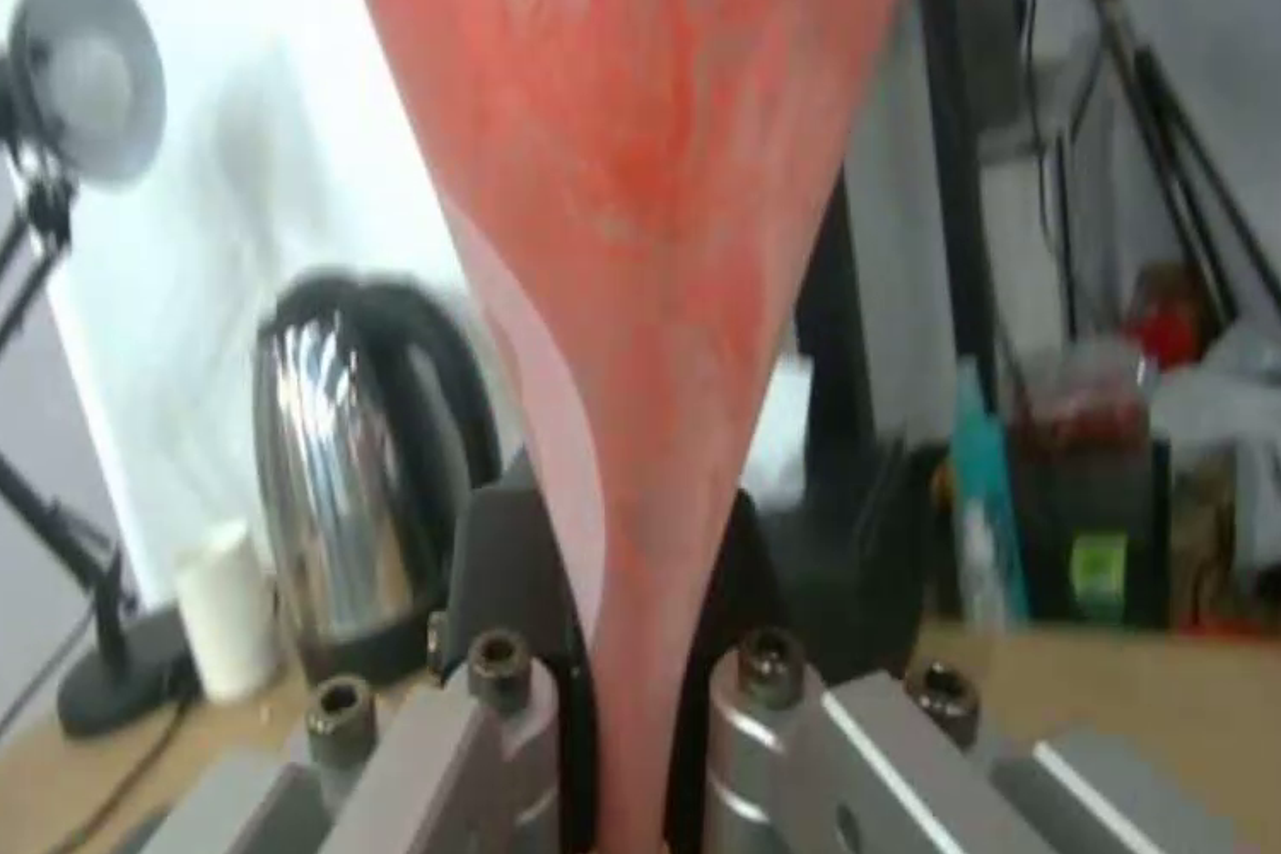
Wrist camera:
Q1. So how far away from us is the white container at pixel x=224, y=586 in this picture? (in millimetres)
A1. 675 millimetres.

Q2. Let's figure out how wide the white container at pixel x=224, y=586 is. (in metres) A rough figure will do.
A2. 0.07 metres.

